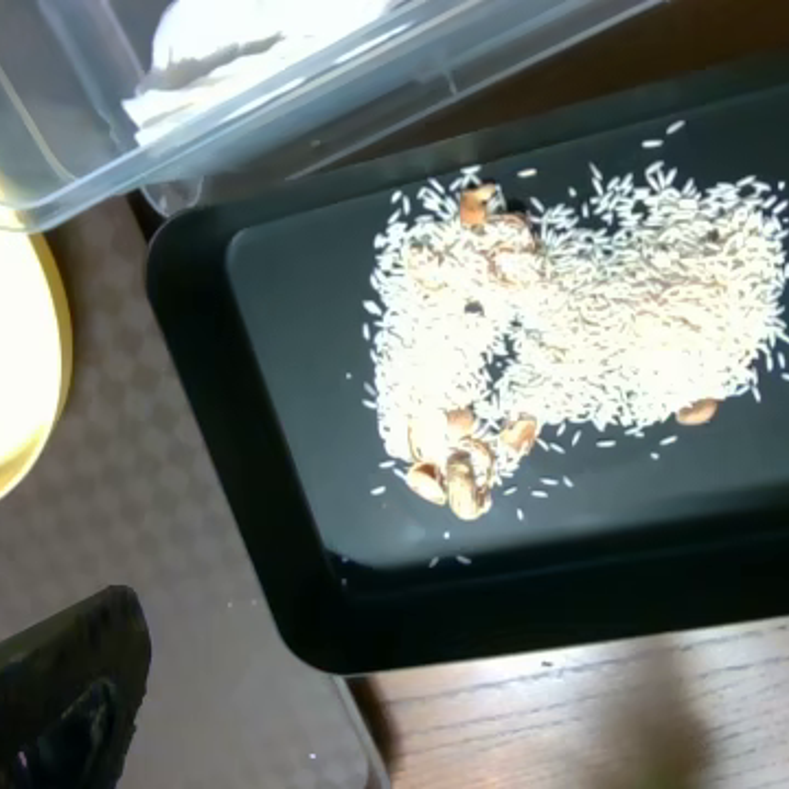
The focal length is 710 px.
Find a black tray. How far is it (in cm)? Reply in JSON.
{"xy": [774, 518], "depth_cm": 28.5}
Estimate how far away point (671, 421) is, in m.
0.276
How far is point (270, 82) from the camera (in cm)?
22.0
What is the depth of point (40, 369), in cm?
30.0
